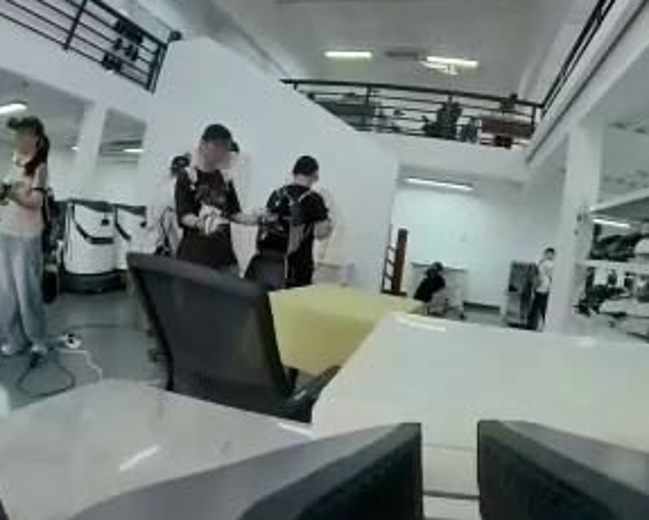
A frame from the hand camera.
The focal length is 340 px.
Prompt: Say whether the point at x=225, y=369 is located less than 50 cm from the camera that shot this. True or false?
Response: False.

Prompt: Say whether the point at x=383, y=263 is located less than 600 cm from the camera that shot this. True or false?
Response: True.

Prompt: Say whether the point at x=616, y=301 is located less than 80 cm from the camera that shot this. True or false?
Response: False.

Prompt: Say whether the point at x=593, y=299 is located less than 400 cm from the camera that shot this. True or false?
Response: True.

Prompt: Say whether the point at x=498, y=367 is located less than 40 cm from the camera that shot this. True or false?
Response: True.

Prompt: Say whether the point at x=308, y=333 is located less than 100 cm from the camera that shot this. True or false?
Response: False.

